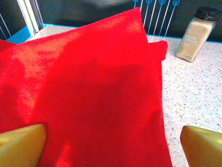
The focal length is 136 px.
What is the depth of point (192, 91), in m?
0.246
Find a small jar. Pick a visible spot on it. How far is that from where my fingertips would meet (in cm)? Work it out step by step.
Where the fingertips would meet: at (112, 133), depth: about 9.3 cm
Small jar: at (197, 33), depth: about 26.9 cm
Ahead = object depth - fingertip depth = 26.9 - 9.3 = 17.6 cm
Right of the fingertips: about 17.3 cm
Down from the fingertips: about -13.5 cm
Straight-line distance = sqrt(ahead^2 + right^2 + down^2) = sqrt(17.6^2 + 17.3^2 + (-13.5)^2) = 28.1 cm
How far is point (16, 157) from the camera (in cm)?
6.7
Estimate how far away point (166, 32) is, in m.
0.424
